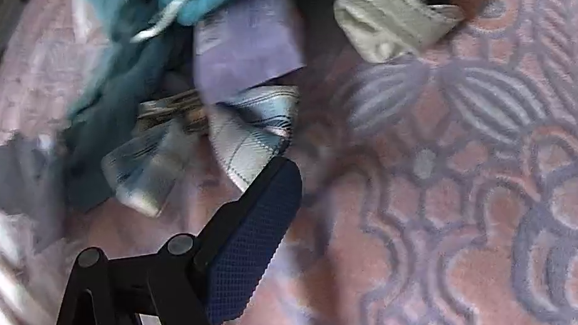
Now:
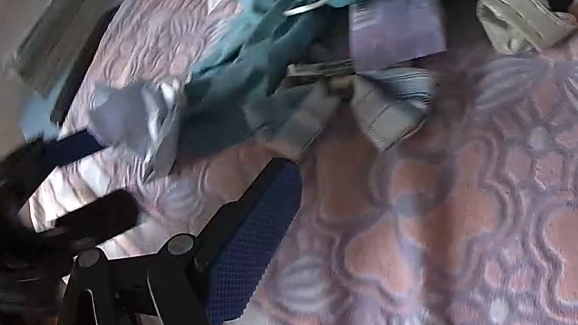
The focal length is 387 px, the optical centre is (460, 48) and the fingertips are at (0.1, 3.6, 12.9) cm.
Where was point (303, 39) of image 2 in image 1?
[154, 70]
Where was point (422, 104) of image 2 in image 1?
[282, 130]
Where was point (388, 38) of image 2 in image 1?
[234, 59]
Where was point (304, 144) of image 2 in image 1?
[164, 195]
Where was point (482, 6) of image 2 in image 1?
[340, 7]
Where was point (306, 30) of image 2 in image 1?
[157, 58]
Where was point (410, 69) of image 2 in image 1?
[268, 88]
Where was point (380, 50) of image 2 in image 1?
[226, 74]
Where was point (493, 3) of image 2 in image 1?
[352, 2]
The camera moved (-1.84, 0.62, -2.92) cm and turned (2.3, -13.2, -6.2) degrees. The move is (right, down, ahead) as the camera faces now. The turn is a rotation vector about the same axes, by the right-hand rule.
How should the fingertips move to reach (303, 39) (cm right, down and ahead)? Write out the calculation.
Same point in image 1: (154, 70)
Lens distortion: too large to triangulate
Depth by eye: about 17.2 cm
Right of the camera: about -7.4 cm
Down from the camera: about -0.4 cm
Offset = (right, down, depth) - fingertips = (-7.4, -0.4, 17.2) - (0.1, 3.6, 12.9) = (-7.5, -4.0, 4.3) cm
Would closing now pinch that exact spot? no
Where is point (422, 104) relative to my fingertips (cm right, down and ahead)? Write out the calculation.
Same point in image 1: (282, 130)
Lens distortion: too large to triangulate
Depth by eye: about 15.3 cm
Right of the camera = (x - centre x) * depth / focal length = (422 - 460) * 15.3 / 387 = -1.5 cm
Down from the camera = (y - centre y) * depth / focal length = (104 - 48) * 15.3 / 387 = 2.2 cm
Offset = (right, down, depth) - fingertips = (-1.5, 2.2, 15.3) - (0.1, 3.6, 12.9) = (-1.6, -1.4, 2.4) cm
Would closing now pinch that exact spot? no
